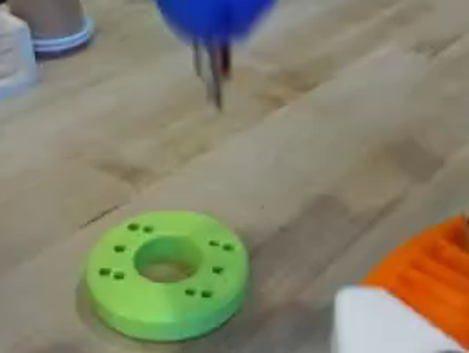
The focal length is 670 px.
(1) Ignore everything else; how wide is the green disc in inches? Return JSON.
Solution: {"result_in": 3.4}
